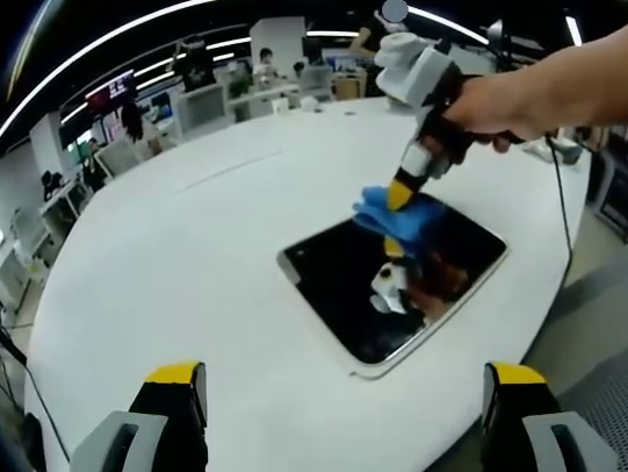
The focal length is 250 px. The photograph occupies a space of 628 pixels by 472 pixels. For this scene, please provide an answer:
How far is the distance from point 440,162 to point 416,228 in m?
0.085

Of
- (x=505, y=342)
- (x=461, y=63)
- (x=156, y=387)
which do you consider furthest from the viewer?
(x=461, y=63)

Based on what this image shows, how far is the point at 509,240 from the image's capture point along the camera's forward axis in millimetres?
248

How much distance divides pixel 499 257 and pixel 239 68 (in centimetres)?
485.3

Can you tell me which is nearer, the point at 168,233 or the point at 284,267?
the point at 284,267

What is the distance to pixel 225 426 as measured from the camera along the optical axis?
135 millimetres

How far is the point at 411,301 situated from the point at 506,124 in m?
0.178

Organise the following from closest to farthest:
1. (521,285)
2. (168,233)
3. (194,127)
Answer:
1. (521,285)
2. (168,233)
3. (194,127)

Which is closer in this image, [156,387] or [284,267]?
[156,387]

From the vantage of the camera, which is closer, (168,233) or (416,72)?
(416,72)

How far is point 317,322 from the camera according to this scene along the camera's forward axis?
0.198m

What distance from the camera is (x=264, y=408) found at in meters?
0.146

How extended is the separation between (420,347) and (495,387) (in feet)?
0.349

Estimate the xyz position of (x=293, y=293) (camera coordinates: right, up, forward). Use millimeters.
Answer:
(-20, -54, 231)

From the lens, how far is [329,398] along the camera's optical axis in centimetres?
14.9

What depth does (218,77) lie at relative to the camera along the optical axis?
200.6cm

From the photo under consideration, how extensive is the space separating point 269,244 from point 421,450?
0.260 metres

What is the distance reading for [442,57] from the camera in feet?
0.492

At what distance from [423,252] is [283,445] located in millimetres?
224

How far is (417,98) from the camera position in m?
0.183

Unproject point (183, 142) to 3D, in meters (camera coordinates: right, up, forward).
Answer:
(-1.059, 0.768, 1.698)

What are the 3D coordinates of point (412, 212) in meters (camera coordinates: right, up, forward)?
(0.113, 0.029, 0.269)

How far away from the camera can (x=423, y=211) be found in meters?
0.268
